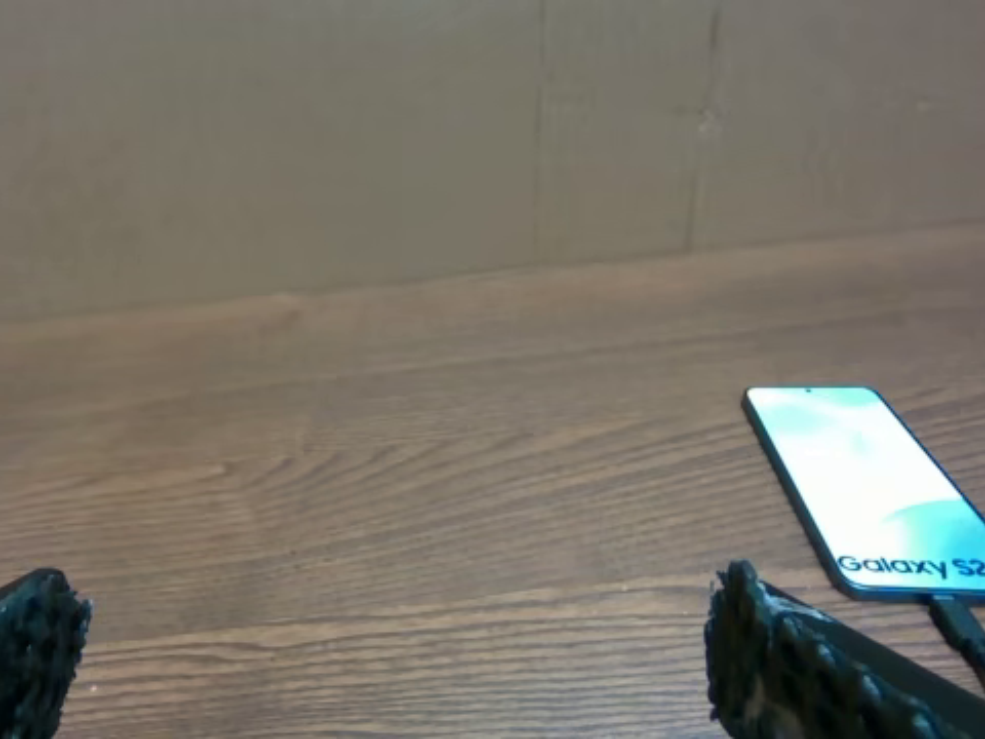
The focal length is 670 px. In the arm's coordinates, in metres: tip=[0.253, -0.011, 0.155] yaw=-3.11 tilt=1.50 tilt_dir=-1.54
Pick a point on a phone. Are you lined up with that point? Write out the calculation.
Phone: at (905, 542)
Where the gripper would land, going straight down: below the image
Offset right in the image: about 0.221 m
Offset up in the image: about 0.158 m
Image right, in the arm's axes = (cos(yaw), sin(yaw)) = (cos(-3.11), sin(-3.11)) = (-1.000, -0.032)
Image up, in the arm's axes = (-sin(yaw), cos(yaw)) = (0.032, -1.000)
Move = offset right * image right + offset up * image up = 0.221 * (-1.000, -0.032) + 0.158 * (0.032, -1.000) = (-0.216, -0.165) m
Goal = tip + move = (0.253, -0.011) + (-0.216, -0.165) = (0.037, -0.176) m
Distance to move = sqrt((-0.216)^2 + (-0.165)^2) = 0.272 m
Lined up (within 0.02 m)? 0.272 >= 0.02, so no
